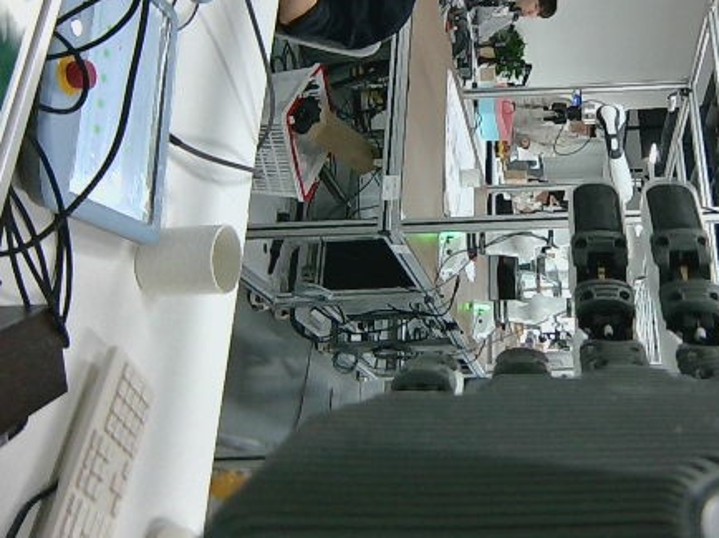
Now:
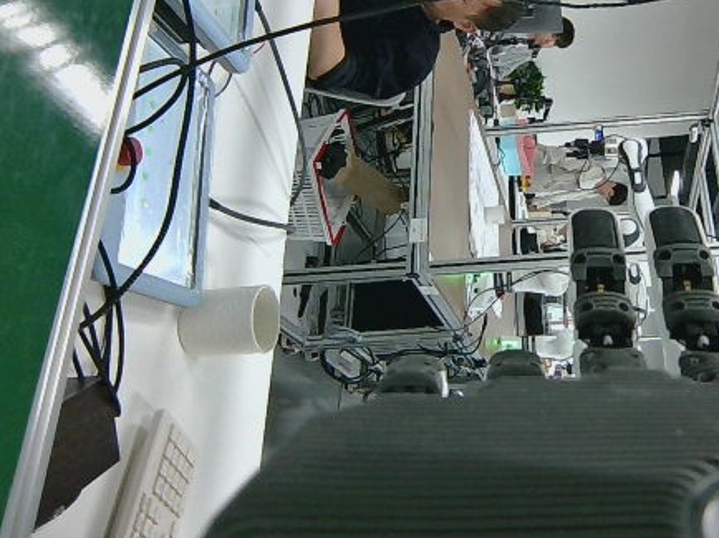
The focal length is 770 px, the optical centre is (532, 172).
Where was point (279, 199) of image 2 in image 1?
[245, 142]
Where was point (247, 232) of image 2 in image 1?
[210, 172]
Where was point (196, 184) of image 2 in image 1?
[155, 118]
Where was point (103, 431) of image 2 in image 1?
[50, 360]
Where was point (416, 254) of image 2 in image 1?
[388, 211]
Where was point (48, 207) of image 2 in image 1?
out of view
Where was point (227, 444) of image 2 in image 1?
[185, 386]
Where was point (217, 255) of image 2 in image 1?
[178, 193]
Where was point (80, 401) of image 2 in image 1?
[24, 328]
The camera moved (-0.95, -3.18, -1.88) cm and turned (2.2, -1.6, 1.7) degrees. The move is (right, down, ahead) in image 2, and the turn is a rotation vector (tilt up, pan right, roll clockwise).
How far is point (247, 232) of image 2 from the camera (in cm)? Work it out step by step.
Same point in image 1: (210, 172)
Lens distortion: small
With the camera's turn undone = (210, 172) rotated by (-2.2, 1.6, -1.7) degrees = (235, 211)
Disparity in y = 211 - 232 = -21 px
Pixels from centre = 211 - 172 = 39 px
Depth = (focal length * move down - pixels from centre * move ahead) / disparity = (770 * (-3.18) - 39 * (-1.88)) / (-21) = (-2448.6 - (-73.32)) / (-21) = -2375.28 / (-21) = 113.1 cm
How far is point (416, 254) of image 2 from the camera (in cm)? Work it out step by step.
Same point in image 1: (388, 211)
Lens distortion: small
With the camera's turn undone = (388, 211) rotated by (-2.2, 1.6, -1.7) degrees = (411, 244)
Disparity in y = 244 - 254 = -10 px
Pixels from centre = 244 - 172 = 72 px
Depth = (focal length * move down - pixels from centre * move ahead) / disparity = (770 * (-3.18) - 72 * (-1.88)) / (-10) = (-2448.6 - (-135.36)) / (-10) = -2313.24 / (-10) = 231.3 cm
